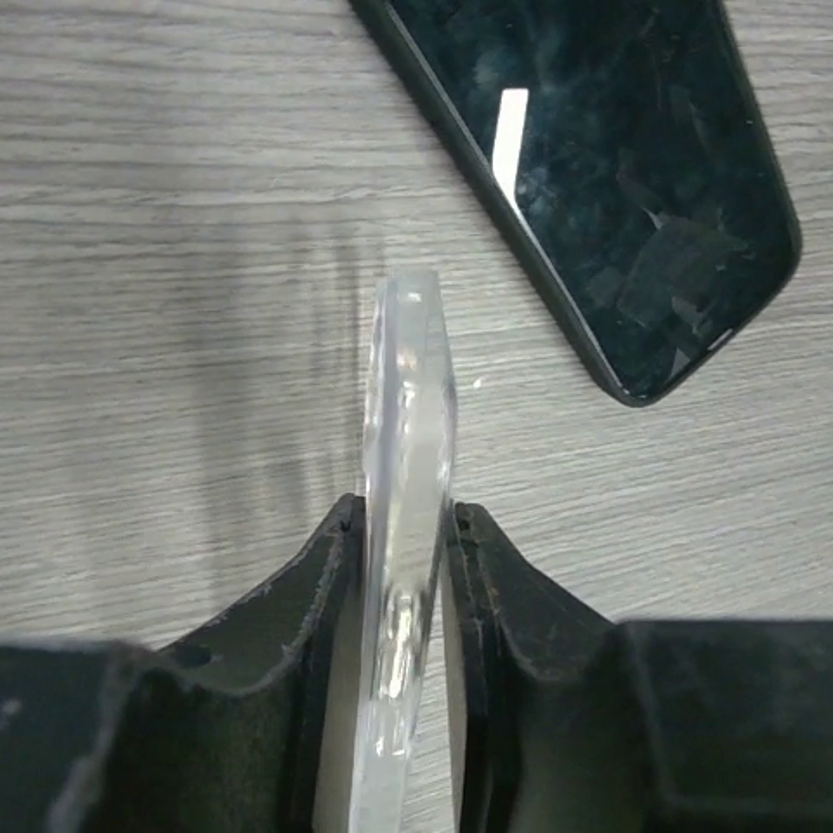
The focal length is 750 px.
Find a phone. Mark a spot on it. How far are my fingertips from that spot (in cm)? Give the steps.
Where the fingertips would meet: pixel (412, 511), depth ≈ 14.9 cm
Phone: pixel (583, 96), depth ≈ 17.9 cm
Forward = object depth - fingertip depth = 17.9 - 14.9 = 3.0 cm
Right of the fingertips ≈ 4.0 cm
Down from the fingertips ≈ -9.6 cm
Straight-line distance = sqrt(forward^2 + right^2 + down^2) = sqrt(3.0^2 + 4.0^2 + (-9.6)^2) = 10.8 cm
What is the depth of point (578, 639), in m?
0.078
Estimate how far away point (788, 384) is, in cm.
26.3
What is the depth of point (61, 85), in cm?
14.6
